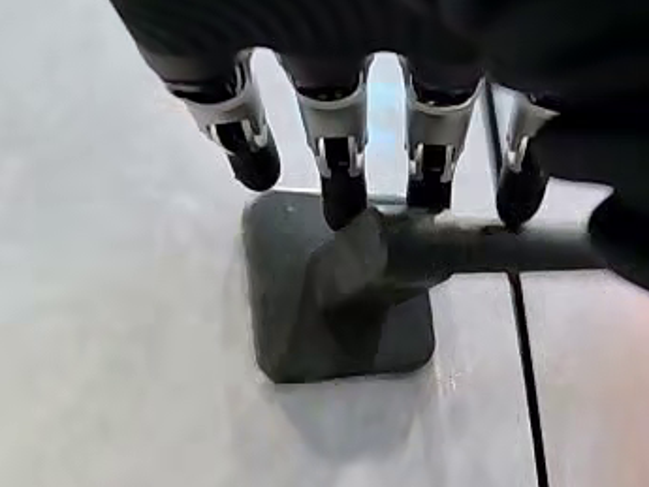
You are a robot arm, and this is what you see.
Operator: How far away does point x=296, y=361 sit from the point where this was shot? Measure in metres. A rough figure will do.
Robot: around 0.21 m
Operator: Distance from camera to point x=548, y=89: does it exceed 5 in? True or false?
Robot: false
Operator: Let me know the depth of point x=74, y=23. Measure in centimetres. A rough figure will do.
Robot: around 23 cm
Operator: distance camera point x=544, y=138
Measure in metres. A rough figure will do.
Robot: around 0.07 m
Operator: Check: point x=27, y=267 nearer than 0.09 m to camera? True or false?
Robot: false
